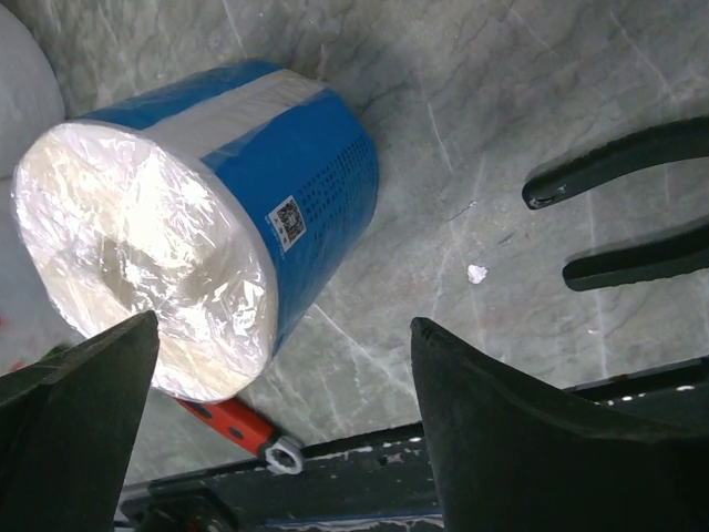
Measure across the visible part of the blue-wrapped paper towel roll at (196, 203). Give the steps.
Actual size ~ 9.4 cm
Edge pixels: (80, 119), (317, 292)
Size in pixels = sqrt((317 - 80)**2 + (292 - 119)**2) = 293 px
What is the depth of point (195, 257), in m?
0.145
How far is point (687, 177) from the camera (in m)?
0.166
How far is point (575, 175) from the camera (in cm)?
17.4
